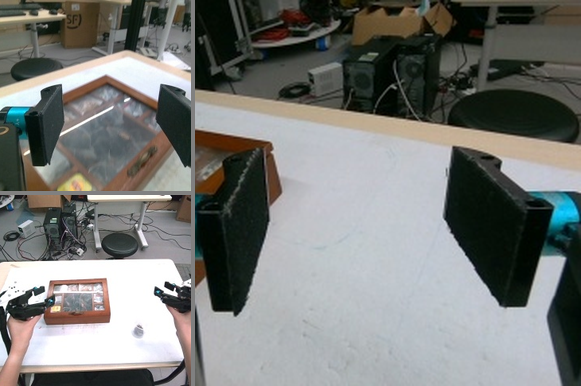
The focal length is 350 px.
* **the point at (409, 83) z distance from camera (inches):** 69.9
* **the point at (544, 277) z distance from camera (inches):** 11.5
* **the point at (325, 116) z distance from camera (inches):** 20.6
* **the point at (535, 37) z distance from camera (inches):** 64.4
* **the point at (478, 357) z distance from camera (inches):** 9.5
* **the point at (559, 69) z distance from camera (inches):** 93.4
